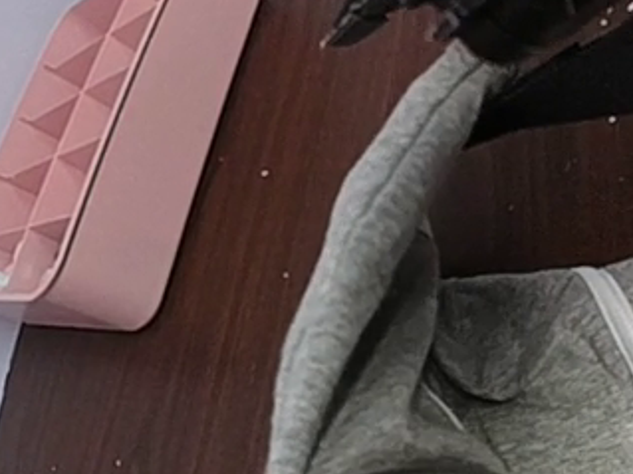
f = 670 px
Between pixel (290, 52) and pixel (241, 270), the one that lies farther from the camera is pixel (290, 52).
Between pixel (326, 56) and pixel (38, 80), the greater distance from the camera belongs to pixel (38, 80).
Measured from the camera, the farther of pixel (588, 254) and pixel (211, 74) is pixel (211, 74).
